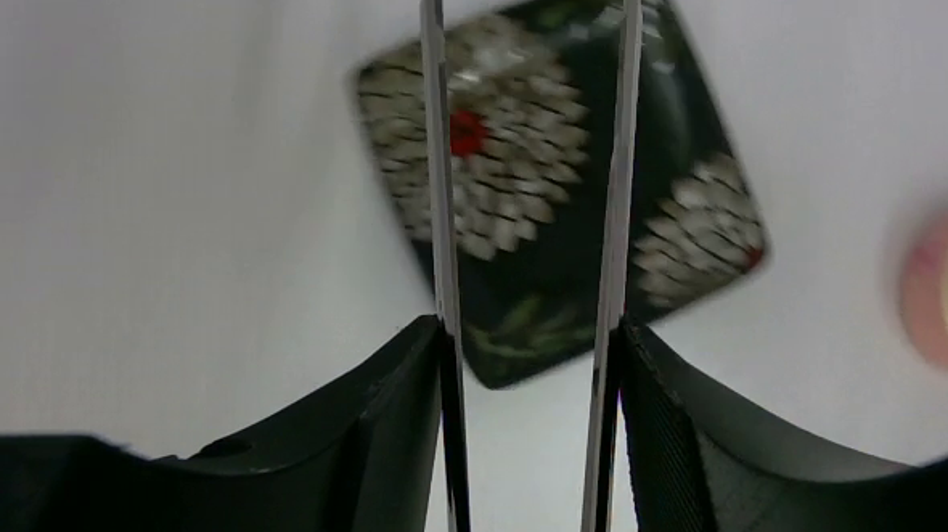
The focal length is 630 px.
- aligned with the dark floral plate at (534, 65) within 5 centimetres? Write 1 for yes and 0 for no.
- 0
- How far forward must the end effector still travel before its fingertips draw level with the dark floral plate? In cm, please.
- roughly 23.0 centimetres
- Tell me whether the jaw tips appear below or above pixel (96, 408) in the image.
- above
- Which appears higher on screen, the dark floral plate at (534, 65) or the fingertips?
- the dark floral plate at (534, 65)
